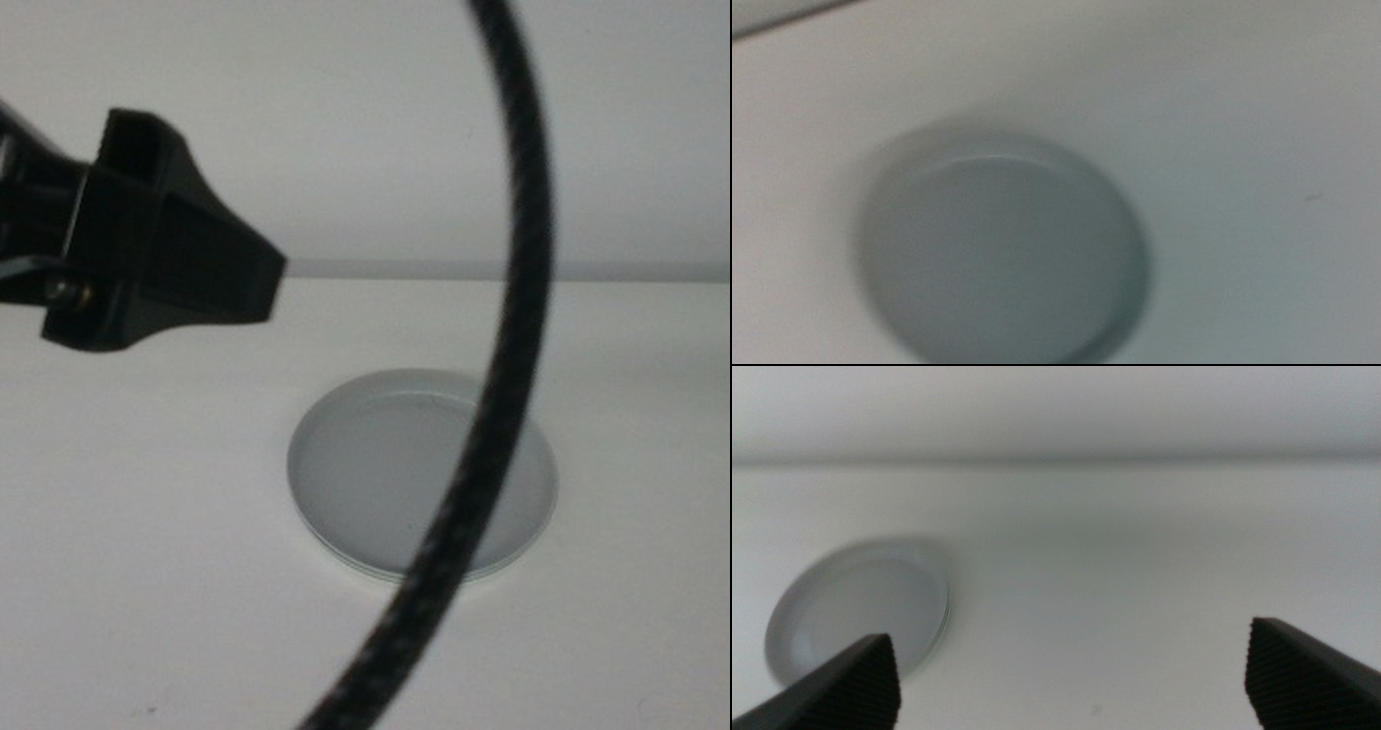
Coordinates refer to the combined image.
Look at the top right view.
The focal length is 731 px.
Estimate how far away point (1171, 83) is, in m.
0.596
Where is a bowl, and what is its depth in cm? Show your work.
Pixel: (1002, 261)
Edges: (868, 191), (1135, 325)
Size in pixels = sqrt((1135 - 868)^2 + (325 - 191)^2) = 299 px
Real size ≈ 19.8 cm
Depth = focal length * real size / size in pixels = 731 * 19.8 / 299 = 48.4 cm
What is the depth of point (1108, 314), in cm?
48.6
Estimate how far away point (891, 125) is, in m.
0.518
